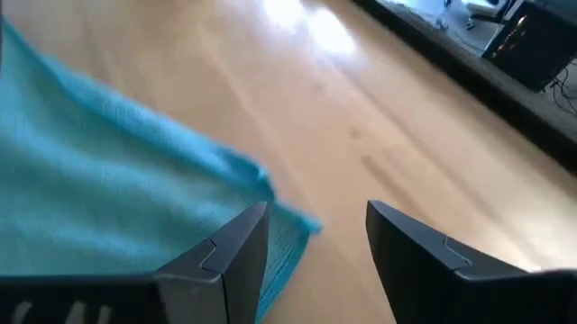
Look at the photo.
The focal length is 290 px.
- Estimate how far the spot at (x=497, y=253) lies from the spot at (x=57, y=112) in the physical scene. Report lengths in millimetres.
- That's roughly 235 mm.
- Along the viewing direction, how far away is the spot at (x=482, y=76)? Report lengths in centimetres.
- Maybe 25.0 cm.
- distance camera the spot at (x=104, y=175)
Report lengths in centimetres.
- It's 12.7 cm away.
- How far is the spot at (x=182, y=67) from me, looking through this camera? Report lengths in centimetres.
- About 19.0 cm from the camera.
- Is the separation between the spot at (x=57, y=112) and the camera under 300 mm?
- Yes
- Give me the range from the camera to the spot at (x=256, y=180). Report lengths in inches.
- 5.6 in, roughly.
